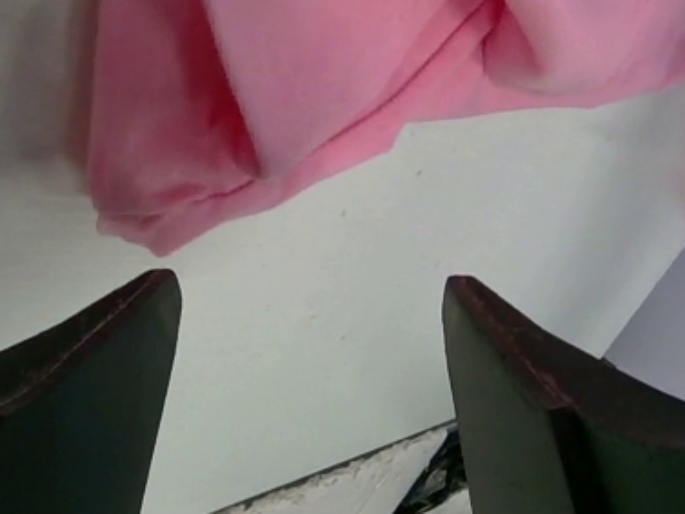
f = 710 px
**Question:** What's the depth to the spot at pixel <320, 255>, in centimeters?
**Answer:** 27 cm

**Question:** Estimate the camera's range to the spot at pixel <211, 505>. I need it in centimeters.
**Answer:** 34 cm

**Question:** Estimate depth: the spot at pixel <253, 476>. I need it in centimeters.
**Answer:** 36 cm

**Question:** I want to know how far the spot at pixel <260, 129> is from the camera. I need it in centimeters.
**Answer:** 15 cm

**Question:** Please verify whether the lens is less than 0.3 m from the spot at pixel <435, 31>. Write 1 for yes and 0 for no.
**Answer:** 1

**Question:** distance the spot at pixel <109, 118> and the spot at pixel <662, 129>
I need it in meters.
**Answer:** 0.41 m

